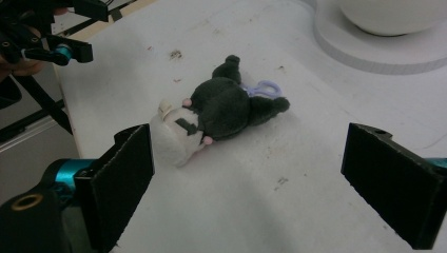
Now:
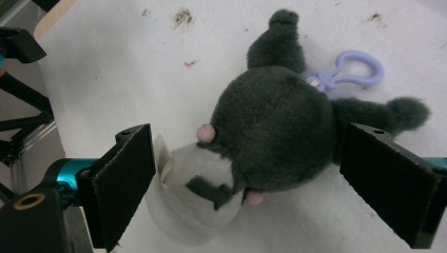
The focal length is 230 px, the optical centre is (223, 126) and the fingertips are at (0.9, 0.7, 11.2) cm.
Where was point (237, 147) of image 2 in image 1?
[202, 108]
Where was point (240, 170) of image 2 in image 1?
[202, 120]
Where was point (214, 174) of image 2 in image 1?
[189, 118]
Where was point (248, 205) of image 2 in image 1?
[204, 144]
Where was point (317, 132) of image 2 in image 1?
[239, 104]
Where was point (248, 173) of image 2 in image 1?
[205, 121]
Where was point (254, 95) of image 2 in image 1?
[212, 85]
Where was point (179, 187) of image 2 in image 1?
[171, 121]
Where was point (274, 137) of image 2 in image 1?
[220, 103]
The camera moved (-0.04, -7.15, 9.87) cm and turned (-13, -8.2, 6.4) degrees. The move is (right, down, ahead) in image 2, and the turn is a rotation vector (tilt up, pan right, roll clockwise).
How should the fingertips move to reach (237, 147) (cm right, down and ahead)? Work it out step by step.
Same point in image 1: (202, 108)
Lens distortion: small
With the camera's turn undone = (202, 108) rotated by (13, 8.2, -6.4) degrees = (230, 55)
Shift in y = 55 − 147 = -92 px
Pixels from centre = 55 − 126 = -71 px
Depth = (focal length × move down − pixels from centre × move ahead) ÷ shift = (230 × (-7.15) − (-71) × 9.87) ÷ (-92) = (-1644.5 − (-700.77)) ÷ (-92) = -943.73 ÷ (-92) = 10.3 cm
Right of the camera = (x − centre x) × depth ÷ focal length = (237 − 223) × 10.3 ÷ 230 = 0.6 cm
Down from the camera = (y − centre y) × depth ÷ focal length = (147 − 126) × 10.3 ÷ 230 = 0.9 cm
Offset = (right, down, depth) − fingertips = (0.6, 0.9, 10.3) − (0.9, 0.7, 11.2) = (-0.3, 0.2, -0.9) cm
If I closed now, would that point be between the fingertips? yes
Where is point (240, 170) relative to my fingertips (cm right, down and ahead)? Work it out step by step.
Same point in image 1: (202, 120)
Lens distortion: small
With the camera's turn undone = (202, 120) rotated by (13, 8.2, -6.4) degrees = (231, 67)
Shift in y = 67 − 170 = -103 px
Pixels from centre = 67 − 126 = -59 px
Depth = (focal length × move down − pixels from centre × move ahead) ÷ shift = (230 × (-7.15) − (-59) × 9.87) ÷ (-103) = (-1644.5 − (-582.33)) ÷ (-103) = -1062.17 ÷ (-103) = 10.3 cm
Right of the camera = (x − centre x) × depth ÷ focal length = (240 − 223) × 10.3 ÷ 230 = 0.8 cm
Down from the camera = (y − centre y) × depth ÷ focal length = (170 − 126) × 10.3 ÷ 230 = 2.0 cm
Offset = (right, down, depth) − fingertips = (0.8, 2.0, 10.3) − (0.9, 0.7, 11.2) = (-0.1, 1.3, -0.9) cm
If I closed now, would that point be between the fingertips? yes
